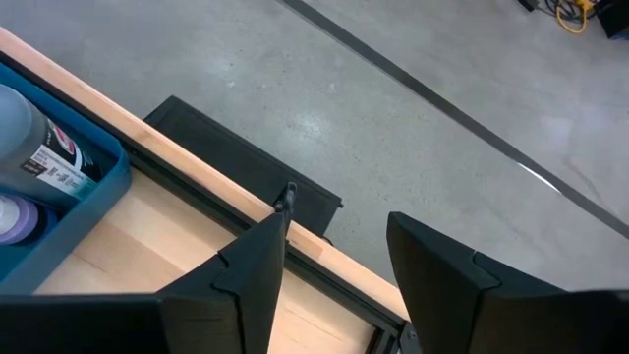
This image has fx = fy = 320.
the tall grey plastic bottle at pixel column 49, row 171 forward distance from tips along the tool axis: 9 cm.
